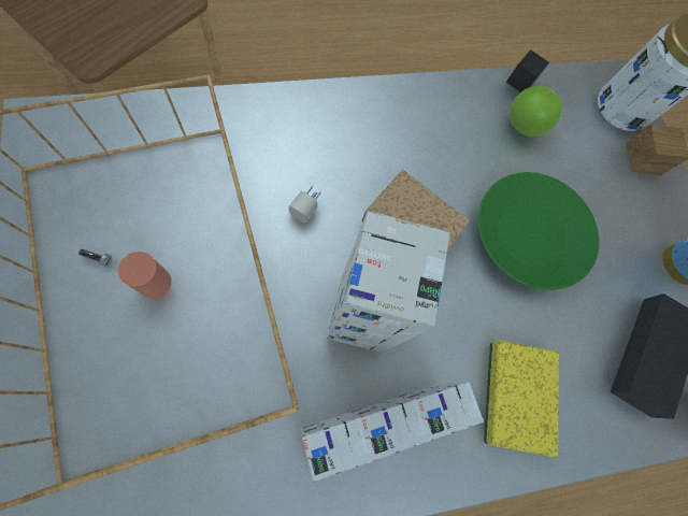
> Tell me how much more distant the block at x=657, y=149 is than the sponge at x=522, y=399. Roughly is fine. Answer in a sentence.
The block at x=657, y=149 is 10 cm farther back.
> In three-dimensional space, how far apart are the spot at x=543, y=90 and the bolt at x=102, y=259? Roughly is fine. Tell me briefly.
59 cm
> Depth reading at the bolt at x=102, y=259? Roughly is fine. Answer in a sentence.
It's roughly 48 cm from the lens.
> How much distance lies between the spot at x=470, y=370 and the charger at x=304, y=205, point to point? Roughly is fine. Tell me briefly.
Straight line: 28 cm.
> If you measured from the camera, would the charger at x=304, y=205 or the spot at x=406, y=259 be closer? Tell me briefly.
The spot at x=406, y=259, it seems.
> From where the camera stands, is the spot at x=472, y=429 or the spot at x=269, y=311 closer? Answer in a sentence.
The closer one is the spot at x=269, y=311.
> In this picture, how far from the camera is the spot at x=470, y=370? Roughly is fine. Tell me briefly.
Maybe 50 cm.
